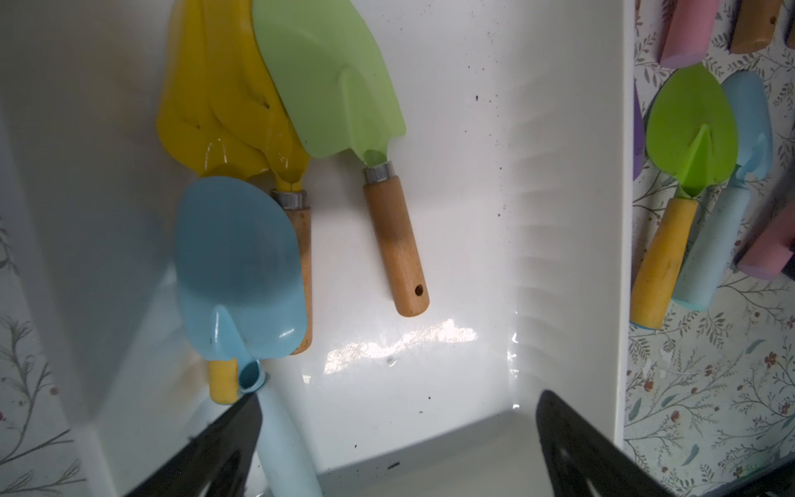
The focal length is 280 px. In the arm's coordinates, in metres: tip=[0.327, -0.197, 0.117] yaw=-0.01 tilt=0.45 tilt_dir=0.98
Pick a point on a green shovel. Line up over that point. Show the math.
Green shovel: at (336, 78)
Where the gripper would land: (362, 315)
Error right in the image ≈ -0.015 m
Error up in the image ≈ 0.125 m
Image right, in the arm's axes = (cos(yaw), sin(yaw)) = (cos(-0.01), sin(-0.01)) = (1.000, -0.010)
Image up, in the arm's axes = (-sin(yaw), cos(yaw)) = (0.010, 1.000)
Move = error right · image right + error up · image up = -0.015 · (1.000, -0.010) + 0.125 · (0.010, 1.000) = (-0.014, 0.125) m
Goal = tip + move = (0.327, -0.197) + (-0.014, 0.125) = (0.313, -0.072) m
Length of the move = √((-0.014)² + 0.125²) = 0.126 m
Already lined up (within 0.02 m)? 0.126 ≥ 0.02, so no
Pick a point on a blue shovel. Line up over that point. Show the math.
Blue shovel: at (237, 267)
Where the gripper would land: (362, 315)
Error right in the image ≈ -0.063 m
Error up in the image ≈ 0.038 m
Image right, in the arm's axes = (cos(yaw), sin(yaw)) = (cos(-0.01), sin(-0.01)) = (1.000, -0.010)
Image up, in the arm's axes = (-sin(yaw), cos(yaw)) = (0.010, 1.000)
Move = error right · image right + error up · image up = -0.063 · (1.000, -0.010) + 0.038 · (0.010, 1.000) = (-0.063, 0.039) m
Goal = tip + move = (0.327, -0.197) + (-0.063, 0.039) = (0.264, -0.158) m
Length of the move = √((-0.063)² + 0.039²) = 0.074 m
Already lined up (within 0.02 m)? 0.074 ≥ 0.02, so no
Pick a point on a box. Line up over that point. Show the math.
Box: at (473, 194)
Where the gripper would land: (362, 315)
Error right in the image ≈ 0.078 m
Error up in the image ≈ 0.075 m
Image right, in the arm's axes = (cos(yaw), sin(yaw)) = (cos(-0.01), sin(-0.01)) = (1.000, -0.010)
Image up, in the arm's axes = (-sin(yaw), cos(yaw)) = (0.010, 1.000)
Move = error right · image right + error up · image up = 0.078 · (1.000, -0.010) + 0.075 · (0.010, 1.000) = (0.079, 0.074) m
Goal = tip + move = (0.327, -0.197) + (0.079, 0.074) = (0.406, -0.123) m
Length of the move = √(0.079² + 0.074²) = 0.108 m
Already lined up (within 0.02 m)? 0.108 ≥ 0.02, so no
